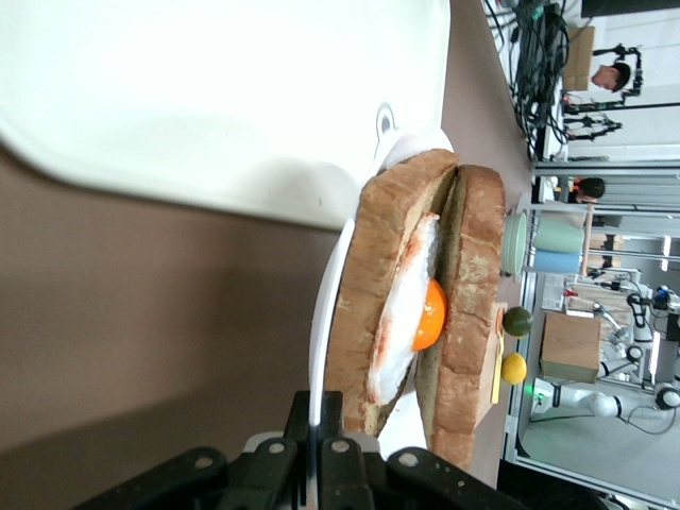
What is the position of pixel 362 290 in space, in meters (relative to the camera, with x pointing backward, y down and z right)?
(-0.142, 0.011, 0.007)

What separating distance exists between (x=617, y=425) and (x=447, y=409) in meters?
2.782

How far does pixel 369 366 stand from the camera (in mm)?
149

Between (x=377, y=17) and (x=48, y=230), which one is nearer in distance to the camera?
(x=48, y=230)

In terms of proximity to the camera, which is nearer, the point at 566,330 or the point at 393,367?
the point at 393,367

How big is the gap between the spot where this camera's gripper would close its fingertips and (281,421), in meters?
0.105

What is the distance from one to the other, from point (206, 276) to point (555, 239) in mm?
1022

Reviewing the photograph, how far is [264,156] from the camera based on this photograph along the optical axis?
21.7 cm

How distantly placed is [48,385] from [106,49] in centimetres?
11.7

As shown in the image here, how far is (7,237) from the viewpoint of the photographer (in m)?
0.125

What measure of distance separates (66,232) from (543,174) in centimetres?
140.1

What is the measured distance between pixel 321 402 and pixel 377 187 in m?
0.079

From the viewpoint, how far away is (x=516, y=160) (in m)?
1.008

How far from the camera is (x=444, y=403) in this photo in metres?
0.174

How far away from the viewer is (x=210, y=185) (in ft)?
0.616

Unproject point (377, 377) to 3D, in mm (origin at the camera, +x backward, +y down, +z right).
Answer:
(-158, 45, 13)

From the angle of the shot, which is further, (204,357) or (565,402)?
(565,402)

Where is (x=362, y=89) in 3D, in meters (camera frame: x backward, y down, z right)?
(-0.301, -0.125, 0.014)

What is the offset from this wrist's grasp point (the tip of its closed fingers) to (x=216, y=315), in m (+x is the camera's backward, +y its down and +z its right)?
(-0.037, -0.035, -0.052)

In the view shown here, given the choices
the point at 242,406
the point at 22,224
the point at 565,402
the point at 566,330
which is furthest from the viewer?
the point at 566,330

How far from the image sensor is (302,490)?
0.128 m

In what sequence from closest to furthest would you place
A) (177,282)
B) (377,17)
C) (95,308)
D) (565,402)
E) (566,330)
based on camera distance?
1. (95,308)
2. (177,282)
3. (377,17)
4. (565,402)
5. (566,330)

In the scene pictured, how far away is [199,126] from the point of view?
0.587ft

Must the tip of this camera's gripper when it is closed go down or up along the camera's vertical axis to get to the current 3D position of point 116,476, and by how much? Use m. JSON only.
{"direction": "down", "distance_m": 0.025}

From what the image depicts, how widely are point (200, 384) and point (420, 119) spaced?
12.66 inches

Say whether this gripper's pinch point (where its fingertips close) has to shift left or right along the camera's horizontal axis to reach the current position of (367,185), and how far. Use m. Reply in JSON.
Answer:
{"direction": "right", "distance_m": 0.018}

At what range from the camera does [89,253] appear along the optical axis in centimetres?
14.6
